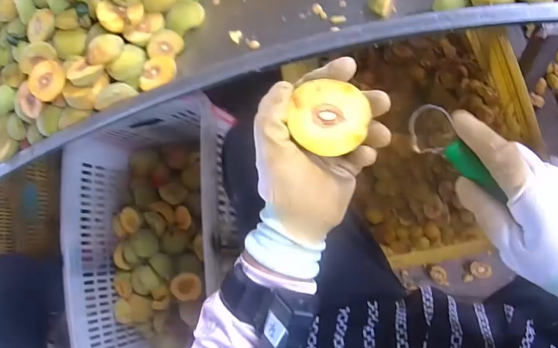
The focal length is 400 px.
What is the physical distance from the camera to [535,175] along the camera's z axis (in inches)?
8.71

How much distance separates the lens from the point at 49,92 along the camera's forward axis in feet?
1.675

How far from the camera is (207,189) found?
0.616 m

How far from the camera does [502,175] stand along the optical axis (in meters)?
0.224

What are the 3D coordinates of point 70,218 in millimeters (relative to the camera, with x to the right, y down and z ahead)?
(-427, 73, 739)

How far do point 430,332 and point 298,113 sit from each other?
0.725 feet

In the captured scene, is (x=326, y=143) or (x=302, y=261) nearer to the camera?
(x=326, y=143)

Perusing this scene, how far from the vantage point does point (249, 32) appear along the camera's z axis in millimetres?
524

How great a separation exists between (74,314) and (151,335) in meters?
0.208

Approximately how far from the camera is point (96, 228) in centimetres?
80.8

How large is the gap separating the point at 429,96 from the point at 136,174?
0.636m

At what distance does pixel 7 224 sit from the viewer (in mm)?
1116

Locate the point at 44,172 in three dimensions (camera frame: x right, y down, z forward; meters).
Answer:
(-0.666, -0.034, 1.005)

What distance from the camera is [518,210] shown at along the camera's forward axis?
0.222m

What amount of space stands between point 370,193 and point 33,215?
0.855m

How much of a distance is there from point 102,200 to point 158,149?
0.563ft

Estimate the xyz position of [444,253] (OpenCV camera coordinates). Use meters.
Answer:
(0.236, 0.109, 0.532)

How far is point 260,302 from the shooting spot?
0.295 metres

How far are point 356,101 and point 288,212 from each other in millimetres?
96
